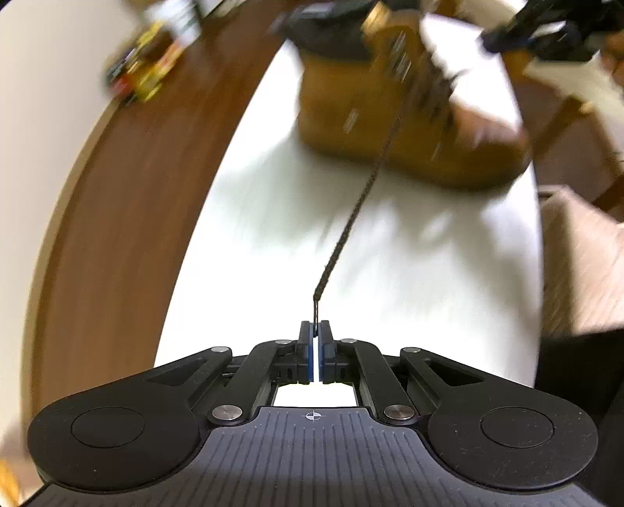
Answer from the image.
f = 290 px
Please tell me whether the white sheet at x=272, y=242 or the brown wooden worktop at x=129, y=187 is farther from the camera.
The brown wooden worktop.
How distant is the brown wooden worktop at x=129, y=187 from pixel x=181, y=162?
31.5 cm.
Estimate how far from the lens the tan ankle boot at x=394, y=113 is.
23.8 cm.
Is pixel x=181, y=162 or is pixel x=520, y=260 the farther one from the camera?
Pixel x=181, y=162.
